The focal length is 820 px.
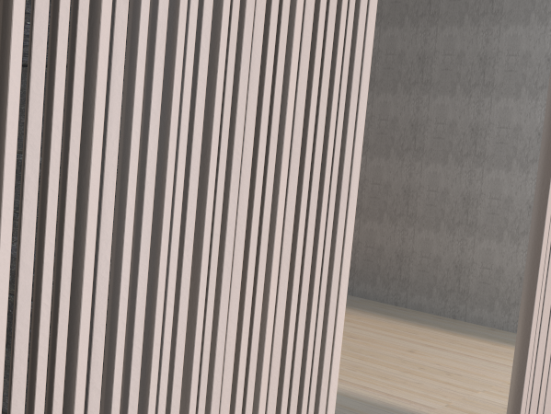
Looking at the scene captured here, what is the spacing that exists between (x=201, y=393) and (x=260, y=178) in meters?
0.34

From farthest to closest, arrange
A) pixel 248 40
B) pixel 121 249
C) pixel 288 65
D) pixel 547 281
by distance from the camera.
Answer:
1. pixel 547 281
2. pixel 288 65
3. pixel 248 40
4. pixel 121 249

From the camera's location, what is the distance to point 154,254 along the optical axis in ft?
3.78

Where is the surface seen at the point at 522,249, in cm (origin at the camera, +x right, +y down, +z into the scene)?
(171, 30, 560)

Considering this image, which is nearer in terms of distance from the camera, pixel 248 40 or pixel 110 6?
pixel 110 6

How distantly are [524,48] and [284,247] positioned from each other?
4.72 meters

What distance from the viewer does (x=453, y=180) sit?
5.94 meters

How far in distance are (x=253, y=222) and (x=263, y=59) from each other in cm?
25

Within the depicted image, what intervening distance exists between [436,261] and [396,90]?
4.42ft

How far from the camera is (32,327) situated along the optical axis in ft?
3.42

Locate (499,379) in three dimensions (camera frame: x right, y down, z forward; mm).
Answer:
(1214, 936, 4368)

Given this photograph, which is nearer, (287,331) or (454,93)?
(287,331)

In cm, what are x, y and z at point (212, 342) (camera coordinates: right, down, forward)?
(-10, 21, 126)

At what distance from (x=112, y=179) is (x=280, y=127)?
1.16ft

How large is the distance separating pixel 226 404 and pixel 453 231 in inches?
191

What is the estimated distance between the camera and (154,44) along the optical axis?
3.59 ft

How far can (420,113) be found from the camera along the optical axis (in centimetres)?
612

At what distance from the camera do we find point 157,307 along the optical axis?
3.73 ft

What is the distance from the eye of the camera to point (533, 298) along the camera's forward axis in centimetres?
223

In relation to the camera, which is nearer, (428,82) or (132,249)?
(132,249)

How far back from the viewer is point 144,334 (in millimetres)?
1173

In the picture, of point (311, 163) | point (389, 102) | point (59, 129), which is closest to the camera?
point (59, 129)

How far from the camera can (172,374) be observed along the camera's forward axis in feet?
3.91
